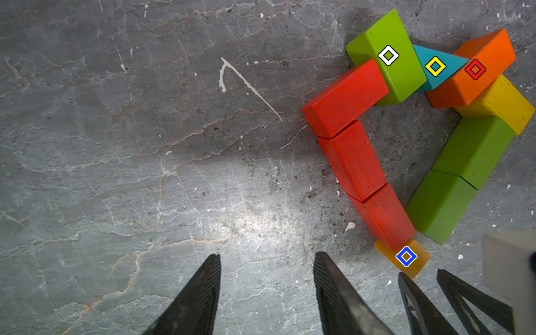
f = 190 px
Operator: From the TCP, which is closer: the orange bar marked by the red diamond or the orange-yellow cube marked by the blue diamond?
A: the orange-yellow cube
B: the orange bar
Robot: A
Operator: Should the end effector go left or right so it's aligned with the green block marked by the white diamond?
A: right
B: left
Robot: A
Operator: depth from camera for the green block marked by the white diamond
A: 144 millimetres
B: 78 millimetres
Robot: A
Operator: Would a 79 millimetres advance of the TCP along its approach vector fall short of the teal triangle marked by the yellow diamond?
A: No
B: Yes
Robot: B
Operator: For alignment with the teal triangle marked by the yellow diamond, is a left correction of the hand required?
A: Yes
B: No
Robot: B
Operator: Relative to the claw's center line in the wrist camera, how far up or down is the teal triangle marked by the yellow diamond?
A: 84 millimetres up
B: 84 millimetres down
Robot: A
